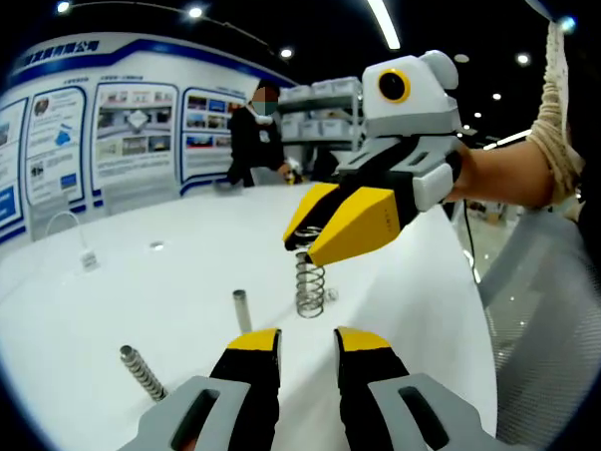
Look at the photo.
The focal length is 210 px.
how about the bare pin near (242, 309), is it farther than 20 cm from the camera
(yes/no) no
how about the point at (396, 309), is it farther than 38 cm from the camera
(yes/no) no
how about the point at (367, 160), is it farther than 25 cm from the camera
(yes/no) no
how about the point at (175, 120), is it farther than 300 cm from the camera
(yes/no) no
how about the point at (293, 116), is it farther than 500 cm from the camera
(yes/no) no
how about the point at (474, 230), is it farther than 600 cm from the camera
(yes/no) no
